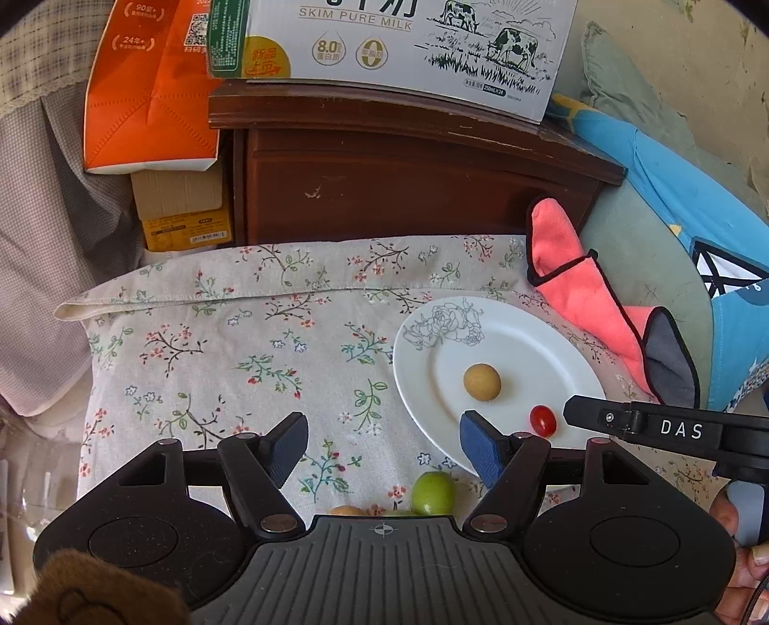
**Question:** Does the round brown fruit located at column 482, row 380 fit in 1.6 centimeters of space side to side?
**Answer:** No

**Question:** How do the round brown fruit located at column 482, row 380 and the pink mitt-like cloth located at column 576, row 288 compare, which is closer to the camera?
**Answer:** The round brown fruit

